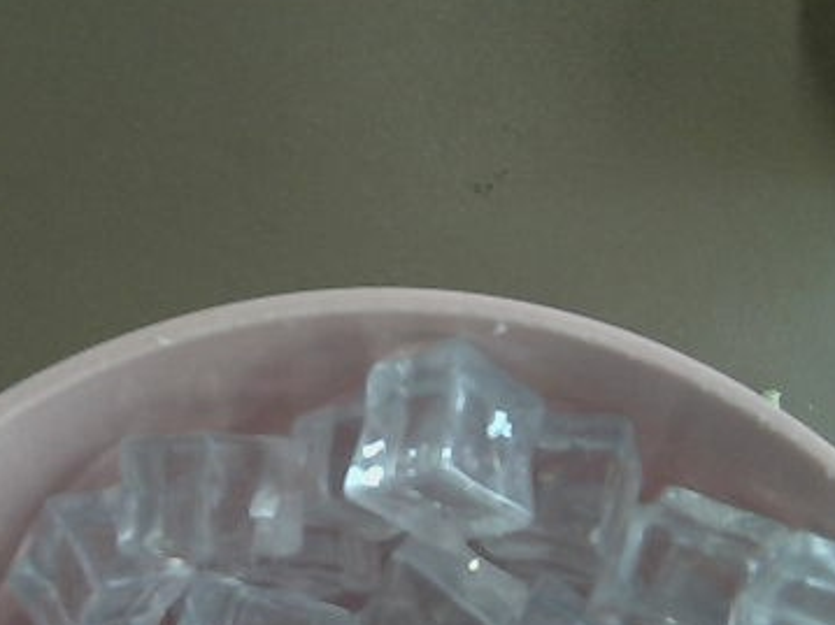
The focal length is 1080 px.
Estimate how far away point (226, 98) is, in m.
0.261
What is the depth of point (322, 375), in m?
0.167
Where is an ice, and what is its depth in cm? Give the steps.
Pixel: (450, 433)
Edge pixels: (363, 427), (531, 446)
Size in pixels = √((531 - 363)² + (446 - 427)²) = 169 px
Actual size ≈ 2.6 cm
Depth = focal length · actual size / size in pixels = 1080 · 2.6 / 169 = 16.6 cm
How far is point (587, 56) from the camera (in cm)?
27.0
